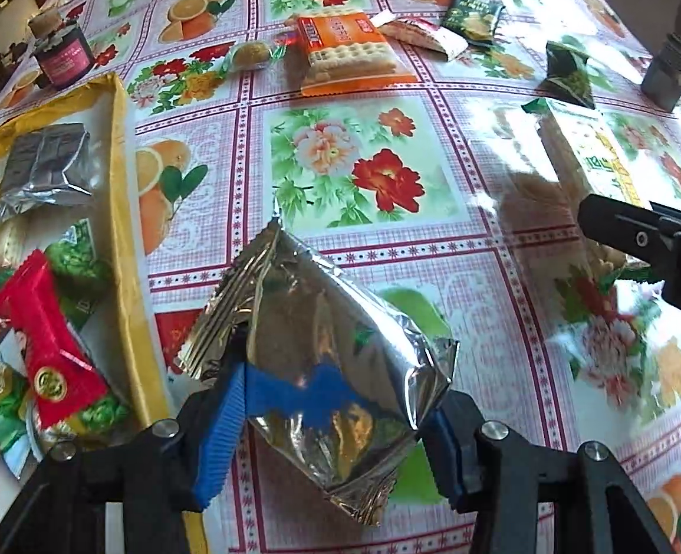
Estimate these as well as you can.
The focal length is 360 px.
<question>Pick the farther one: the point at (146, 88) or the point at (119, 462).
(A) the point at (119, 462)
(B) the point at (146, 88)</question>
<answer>B</answer>
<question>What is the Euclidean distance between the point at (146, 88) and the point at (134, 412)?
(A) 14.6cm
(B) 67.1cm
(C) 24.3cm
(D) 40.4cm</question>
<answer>C</answer>
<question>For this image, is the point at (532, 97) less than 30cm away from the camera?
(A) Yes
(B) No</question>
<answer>A</answer>
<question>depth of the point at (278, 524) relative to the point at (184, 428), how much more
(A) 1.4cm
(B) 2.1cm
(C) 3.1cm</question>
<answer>C</answer>
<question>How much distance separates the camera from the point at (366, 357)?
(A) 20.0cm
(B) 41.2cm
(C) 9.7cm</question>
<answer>C</answer>
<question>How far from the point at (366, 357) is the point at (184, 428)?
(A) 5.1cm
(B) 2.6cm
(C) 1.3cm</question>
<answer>A</answer>
